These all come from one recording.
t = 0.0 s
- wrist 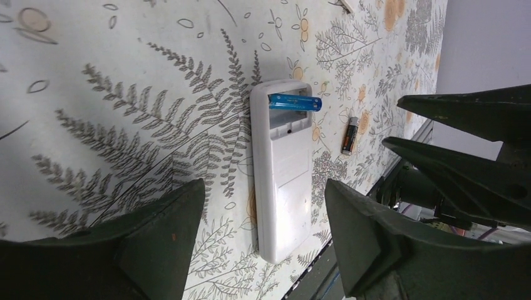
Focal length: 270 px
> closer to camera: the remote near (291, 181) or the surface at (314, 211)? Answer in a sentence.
The nearer one is the remote near (291, 181).
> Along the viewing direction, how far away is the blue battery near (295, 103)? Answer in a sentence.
The camera is 179 mm from the blue battery near (295, 103).
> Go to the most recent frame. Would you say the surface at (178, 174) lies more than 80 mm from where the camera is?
yes
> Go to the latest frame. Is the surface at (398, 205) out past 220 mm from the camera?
yes
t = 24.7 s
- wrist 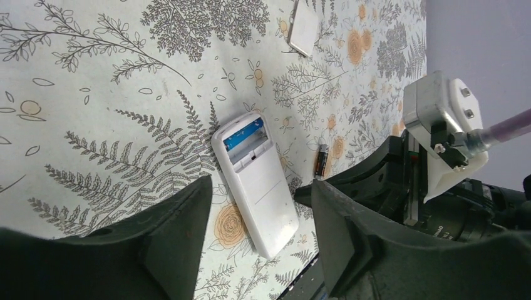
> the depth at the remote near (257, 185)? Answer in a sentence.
The depth is 227 mm.
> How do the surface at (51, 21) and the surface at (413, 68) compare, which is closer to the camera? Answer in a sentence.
It looks like the surface at (51, 21) is nearer.
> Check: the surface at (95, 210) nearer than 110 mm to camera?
no
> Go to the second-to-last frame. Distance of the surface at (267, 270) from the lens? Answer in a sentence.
It's about 225 mm away.
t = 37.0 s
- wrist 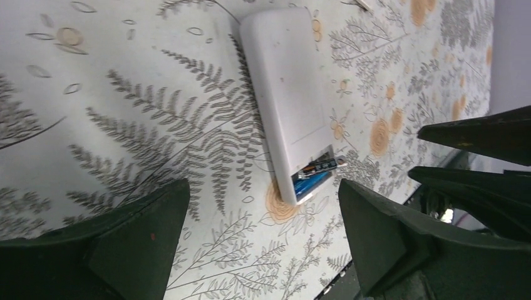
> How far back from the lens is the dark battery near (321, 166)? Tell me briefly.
Somewhere near 203 mm.
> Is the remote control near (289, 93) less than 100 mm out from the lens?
no
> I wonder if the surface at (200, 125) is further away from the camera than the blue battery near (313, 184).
no
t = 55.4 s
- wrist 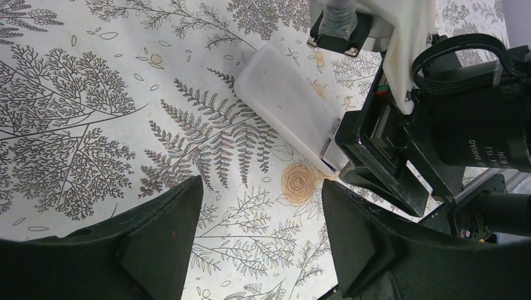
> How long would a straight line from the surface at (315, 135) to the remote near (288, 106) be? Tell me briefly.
38 mm
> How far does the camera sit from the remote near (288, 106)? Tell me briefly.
231 mm.
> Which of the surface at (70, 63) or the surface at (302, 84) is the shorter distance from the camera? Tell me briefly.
Looks like the surface at (70, 63).
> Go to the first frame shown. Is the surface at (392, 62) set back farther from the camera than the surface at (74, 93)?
yes
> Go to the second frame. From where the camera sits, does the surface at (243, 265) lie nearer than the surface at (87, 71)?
no
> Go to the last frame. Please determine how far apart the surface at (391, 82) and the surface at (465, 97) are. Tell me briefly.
Looks like 39 mm.
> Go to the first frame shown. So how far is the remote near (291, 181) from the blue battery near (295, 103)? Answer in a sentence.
That's roughly 56 mm.
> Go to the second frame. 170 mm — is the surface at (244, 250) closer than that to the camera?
no
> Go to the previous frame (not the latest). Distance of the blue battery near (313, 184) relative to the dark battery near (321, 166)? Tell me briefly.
~16 mm
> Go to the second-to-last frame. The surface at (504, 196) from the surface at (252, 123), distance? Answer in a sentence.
It comes to 151 mm.
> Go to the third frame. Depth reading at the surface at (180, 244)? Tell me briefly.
Somewhere near 156 mm.
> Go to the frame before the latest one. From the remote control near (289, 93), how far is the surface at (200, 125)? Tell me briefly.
roughly 60 mm
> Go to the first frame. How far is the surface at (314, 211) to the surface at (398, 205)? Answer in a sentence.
It's about 317 mm.
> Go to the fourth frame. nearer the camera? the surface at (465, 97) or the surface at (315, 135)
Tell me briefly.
The surface at (465, 97), by the look of it.
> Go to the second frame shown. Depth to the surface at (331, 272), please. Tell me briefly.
Somewhere near 108 mm.
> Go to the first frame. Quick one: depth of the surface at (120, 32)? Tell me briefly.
Looks like 108 mm.
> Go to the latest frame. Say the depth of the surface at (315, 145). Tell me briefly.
Depth: 246 mm.
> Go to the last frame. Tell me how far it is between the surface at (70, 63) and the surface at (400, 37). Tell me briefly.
Around 189 mm, point to point.
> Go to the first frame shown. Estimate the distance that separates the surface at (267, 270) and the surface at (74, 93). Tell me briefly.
Around 189 mm, point to point.
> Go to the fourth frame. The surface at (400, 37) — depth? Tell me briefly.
113 mm or so.
